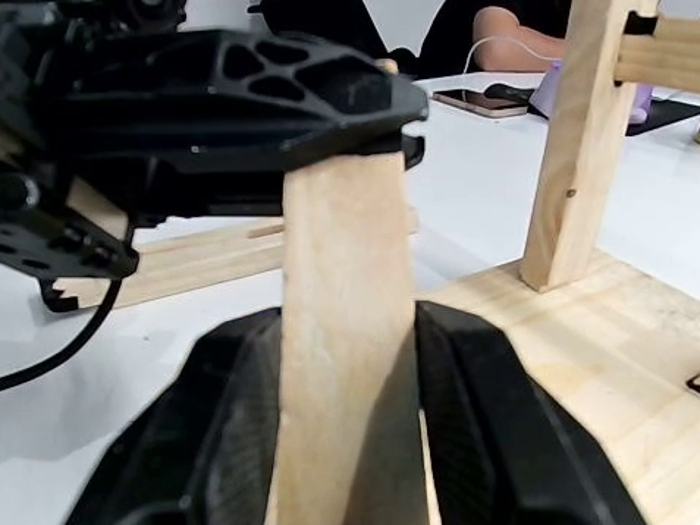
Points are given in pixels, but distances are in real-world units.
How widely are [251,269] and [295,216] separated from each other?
19.6 cm

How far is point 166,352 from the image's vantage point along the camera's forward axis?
0.731 ft

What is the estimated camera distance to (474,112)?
668mm

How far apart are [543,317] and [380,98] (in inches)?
6.47

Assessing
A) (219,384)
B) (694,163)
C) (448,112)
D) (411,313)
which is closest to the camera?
(219,384)

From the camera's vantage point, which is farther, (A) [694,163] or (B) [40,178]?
(A) [694,163]

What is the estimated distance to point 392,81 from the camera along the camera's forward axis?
3.54 inches

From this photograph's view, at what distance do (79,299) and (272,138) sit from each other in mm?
210

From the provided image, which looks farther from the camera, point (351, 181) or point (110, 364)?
point (110, 364)

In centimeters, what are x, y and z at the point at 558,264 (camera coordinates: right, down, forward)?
(10.4, 0.2, 22.7)

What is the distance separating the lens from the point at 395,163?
0.320 ft

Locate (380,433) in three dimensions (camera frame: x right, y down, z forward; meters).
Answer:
(0.006, 0.032, 0.081)

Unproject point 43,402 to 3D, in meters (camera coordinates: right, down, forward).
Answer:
(-0.139, 0.063, 0.192)

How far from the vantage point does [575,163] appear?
0.209m

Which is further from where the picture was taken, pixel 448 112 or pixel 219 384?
pixel 448 112

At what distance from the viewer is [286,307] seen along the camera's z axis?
3.47 inches

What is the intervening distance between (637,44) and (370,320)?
0.606 ft

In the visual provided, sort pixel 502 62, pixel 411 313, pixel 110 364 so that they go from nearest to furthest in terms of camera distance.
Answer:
pixel 411 313 < pixel 110 364 < pixel 502 62

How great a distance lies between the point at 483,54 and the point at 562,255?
2.920 feet

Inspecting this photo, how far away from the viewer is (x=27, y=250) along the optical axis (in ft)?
0.323

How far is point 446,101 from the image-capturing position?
71.3cm

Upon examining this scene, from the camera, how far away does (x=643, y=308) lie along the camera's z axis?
8.79 inches
